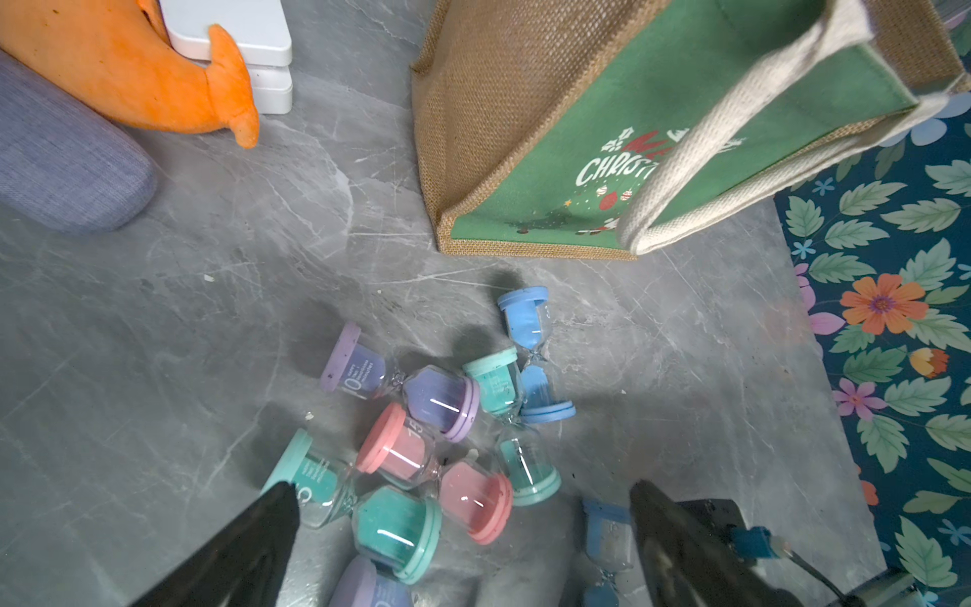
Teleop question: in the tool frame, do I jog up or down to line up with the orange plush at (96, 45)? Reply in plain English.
In the gripper's own frame, pointing straight at the orange plush at (96, 45) requires the gripper to move up.
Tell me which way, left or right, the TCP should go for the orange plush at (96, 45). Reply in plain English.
To reach the orange plush at (96, 45), the hand has to go left.
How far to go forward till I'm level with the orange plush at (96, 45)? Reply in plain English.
The remaining forward travel before the fingers are even with the orange plush at (96, 45) is 5.9 in.
